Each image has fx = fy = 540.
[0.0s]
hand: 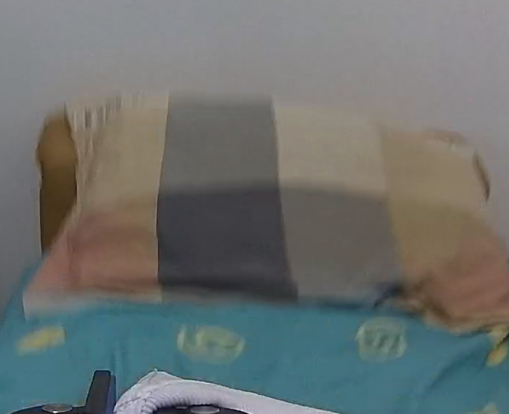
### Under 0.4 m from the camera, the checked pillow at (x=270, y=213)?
No.

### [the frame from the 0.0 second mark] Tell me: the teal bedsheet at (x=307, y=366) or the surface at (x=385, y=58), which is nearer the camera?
teal bedsheet at (x=307, y=366)

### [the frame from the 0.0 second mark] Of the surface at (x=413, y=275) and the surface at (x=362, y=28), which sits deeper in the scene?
surface at (x=362, y=28)

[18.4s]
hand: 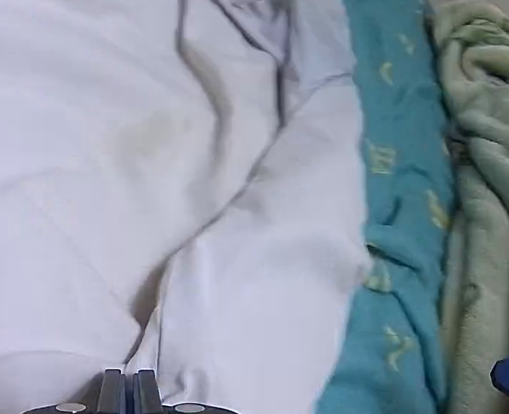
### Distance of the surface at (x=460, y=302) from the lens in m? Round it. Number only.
0.51

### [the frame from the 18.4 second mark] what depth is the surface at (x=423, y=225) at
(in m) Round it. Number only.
0.55

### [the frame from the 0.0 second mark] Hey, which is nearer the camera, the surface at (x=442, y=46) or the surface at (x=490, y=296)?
surface at (x=490, y=296)

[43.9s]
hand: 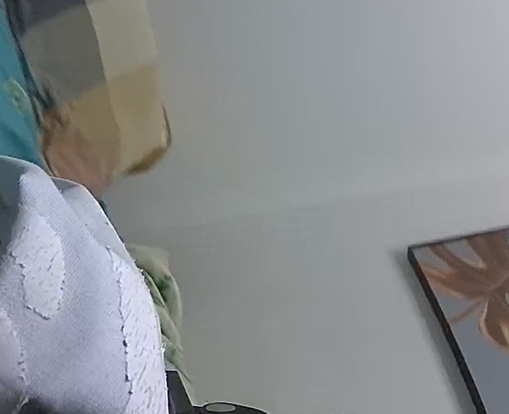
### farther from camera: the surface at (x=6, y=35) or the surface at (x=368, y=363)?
surface at (x=368, y=363)

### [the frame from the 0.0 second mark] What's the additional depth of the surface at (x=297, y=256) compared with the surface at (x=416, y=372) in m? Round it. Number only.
0.15

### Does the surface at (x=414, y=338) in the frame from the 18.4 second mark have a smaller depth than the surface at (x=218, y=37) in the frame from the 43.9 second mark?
Yes.

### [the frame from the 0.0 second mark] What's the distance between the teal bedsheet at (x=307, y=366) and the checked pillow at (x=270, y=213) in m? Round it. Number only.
0.24

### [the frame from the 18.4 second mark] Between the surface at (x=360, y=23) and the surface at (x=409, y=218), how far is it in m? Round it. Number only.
0.28

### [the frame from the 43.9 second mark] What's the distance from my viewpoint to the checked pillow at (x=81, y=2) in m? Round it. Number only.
0.98

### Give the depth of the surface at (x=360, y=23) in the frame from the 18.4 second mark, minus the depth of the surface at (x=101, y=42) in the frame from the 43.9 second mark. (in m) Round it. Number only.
-0.39

